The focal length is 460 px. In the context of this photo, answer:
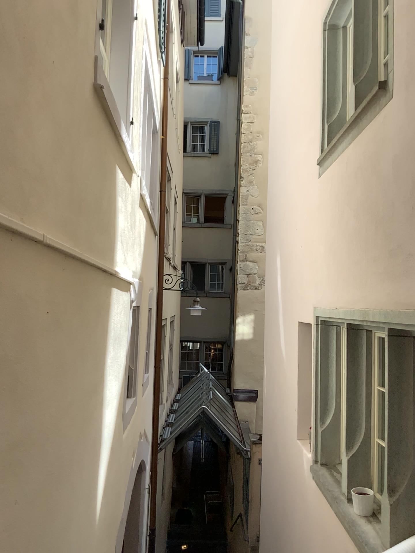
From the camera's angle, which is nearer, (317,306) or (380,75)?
(380,75)

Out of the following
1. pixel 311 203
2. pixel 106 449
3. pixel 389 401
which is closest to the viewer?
pixel 389 401

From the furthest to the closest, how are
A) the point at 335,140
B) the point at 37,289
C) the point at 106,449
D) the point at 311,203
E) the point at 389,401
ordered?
the point at 311,203 > the point at 335,140 > the point at 106,449 > the point at 389,401 > the point at 37,289

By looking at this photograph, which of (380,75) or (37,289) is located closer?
(37,289)

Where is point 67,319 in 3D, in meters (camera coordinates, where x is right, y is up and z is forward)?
(-0.64, -0.20, 2.09)

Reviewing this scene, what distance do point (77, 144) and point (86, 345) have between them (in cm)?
104

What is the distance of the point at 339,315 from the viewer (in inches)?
129

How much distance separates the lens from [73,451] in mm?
2270

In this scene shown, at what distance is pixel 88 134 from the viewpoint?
2314mm

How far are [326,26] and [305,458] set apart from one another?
3.89 metres

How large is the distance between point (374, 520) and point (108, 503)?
1.83m

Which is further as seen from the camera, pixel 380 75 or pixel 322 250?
pixel 322 250

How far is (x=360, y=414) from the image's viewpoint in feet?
10.2

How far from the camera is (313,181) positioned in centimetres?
426

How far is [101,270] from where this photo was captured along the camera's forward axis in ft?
8.89

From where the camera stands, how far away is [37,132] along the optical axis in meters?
1.60

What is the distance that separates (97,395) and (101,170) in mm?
1363

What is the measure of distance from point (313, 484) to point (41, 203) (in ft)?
10.4

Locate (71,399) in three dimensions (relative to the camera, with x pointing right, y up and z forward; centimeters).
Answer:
(-66, -60, 220)

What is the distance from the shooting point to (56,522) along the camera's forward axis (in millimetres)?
2014

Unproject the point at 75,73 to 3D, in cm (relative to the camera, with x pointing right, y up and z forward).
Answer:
(-59, 90, 206)

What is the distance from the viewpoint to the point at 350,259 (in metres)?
3.13

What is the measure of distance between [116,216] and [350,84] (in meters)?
1.96
